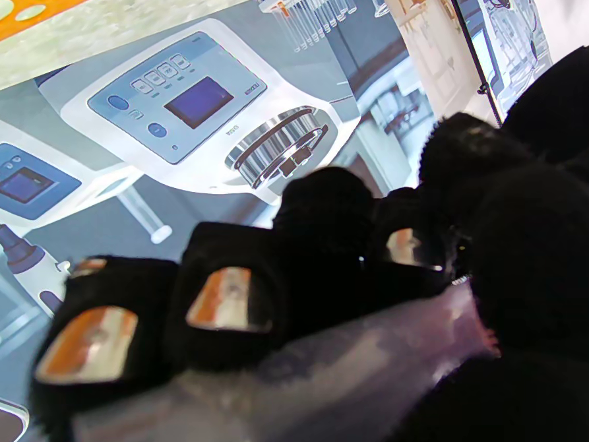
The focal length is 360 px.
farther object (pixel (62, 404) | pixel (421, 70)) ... Pixel (421, 70)
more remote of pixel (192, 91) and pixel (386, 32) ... Pixel (386, 32)
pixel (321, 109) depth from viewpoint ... 0.926 m
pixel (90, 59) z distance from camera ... 0.552 m
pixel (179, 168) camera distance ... 0.631 m
